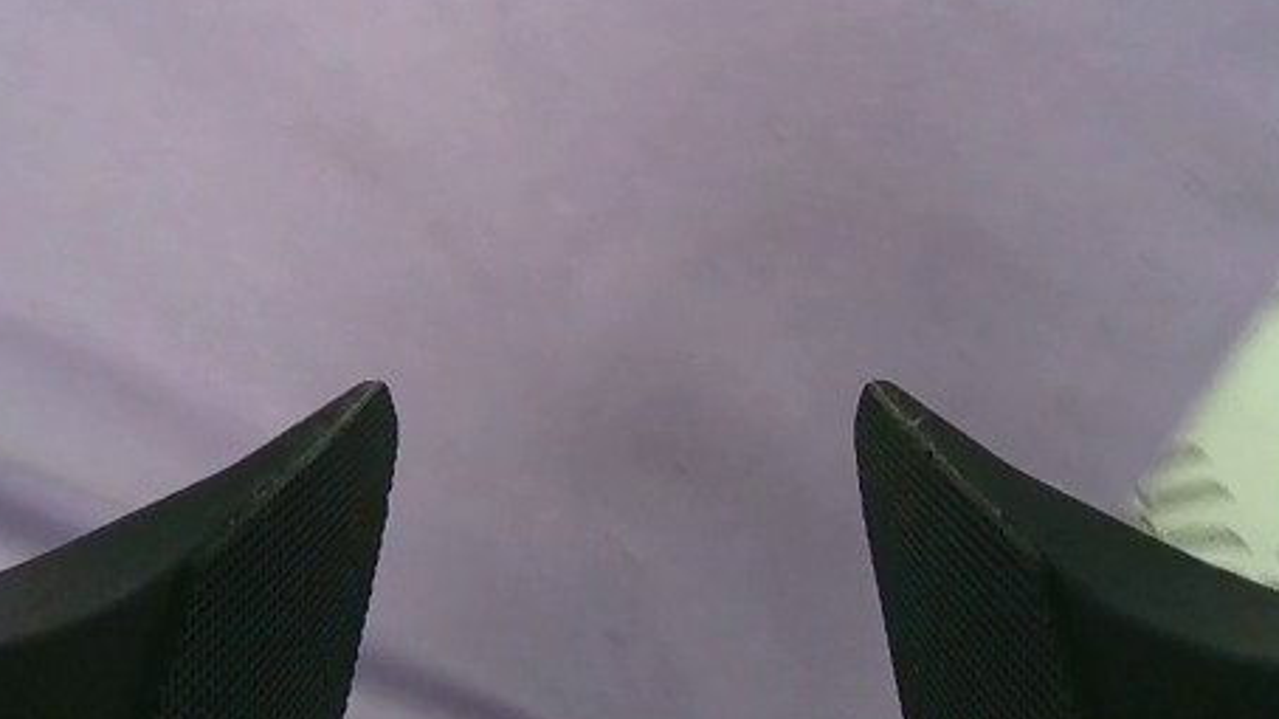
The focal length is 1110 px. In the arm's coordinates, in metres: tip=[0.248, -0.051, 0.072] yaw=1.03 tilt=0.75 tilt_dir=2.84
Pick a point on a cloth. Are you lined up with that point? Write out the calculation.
Cloth: pixel (615, 15)
Spot straight below the gripper: (698, 320)
Gap right in the image ≈ -0.016 m
Gap up in the image ≈ 0.057 m
Image right, in the arm's axes = (cos(yaw), sin(yaw)) = (cos(1.03), sin(1.03)) = (0.515, 0.857)
Image up, in the arm's axes = (-sin(yaw), cos(yaw)) = (-0.857, 0.515)
Move = gap right × image right + gap up × image up = -0.016 × (0.515, 0.857) + 0.057 × (-0.857, 0.515) = (-0.057, 0.016) m
New position = tip + move = (0.248, -0.051) + (-0.057, 0.016) = (0.191, -0.035) m
Distance to move = √((-0.057)² + 0.016²) = 0.059 m
Lined up (within 0.02 m)? 0.059 ≥ 0.02, so no
